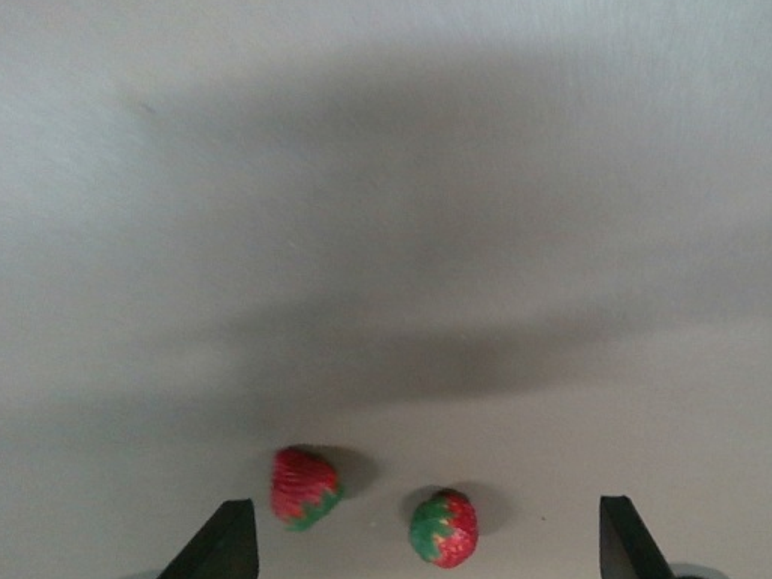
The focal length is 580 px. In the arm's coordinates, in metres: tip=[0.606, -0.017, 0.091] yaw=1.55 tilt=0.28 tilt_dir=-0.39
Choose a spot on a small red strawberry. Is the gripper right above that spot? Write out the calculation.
Small red strawberry: pixel (444, 519)
Going straight down, the gripper lands at: (462, 351)
Gap right in the image ≈ -0.007 m
Gap up in the image ≈ -0.077 m
Image right, in the arm's axes = (cos(yaw), sin(yaw)) = (cos(1.55), sin(1.55)) = (0.021, 1.000)
Image up, in the arm's axes = (-sin(yaw), cos(yaw)) = (-1.000, 0.021)
Move = gap right × image right + gap up × image up = -0.007 × (0.021, 1.000) + (-0.077) × (-1.000, 0.021) = (0.077, -0.009) m
New position = tip + move = (0.606, -0.017) + (0.077, -0.009) = (0.683, -0.026) m
Distance to move = √(0.077² + (-0.009)²) = 0.078 m
Lined up (within 0.02 m)? 0.078 ≥ 0.02, so no
